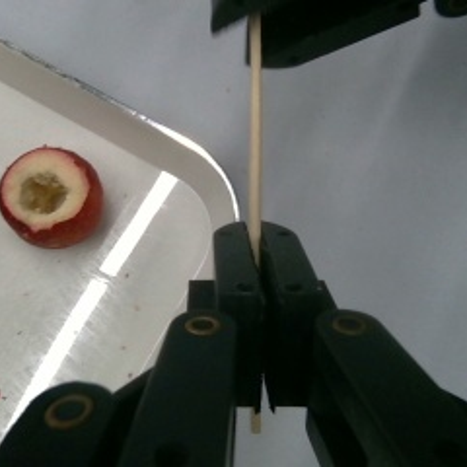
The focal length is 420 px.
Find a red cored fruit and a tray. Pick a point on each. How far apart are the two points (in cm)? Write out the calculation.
Red cored fruit: pixel (49, 193), depth ≈ 12.9 cm
Tray: pixel (0, 320), depth ≈ 13.5 cm
Difference across the image ≈ 4.4 cm
Depth difference = 13.5 − 12.9 = 0.6 cm
Distance = √(difference across the image² + depth difference²) = √(4.4² + 0.6²) = 4.4 cm
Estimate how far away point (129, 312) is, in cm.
13.8
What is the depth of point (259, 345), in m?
0.077
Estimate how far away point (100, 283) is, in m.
0.139
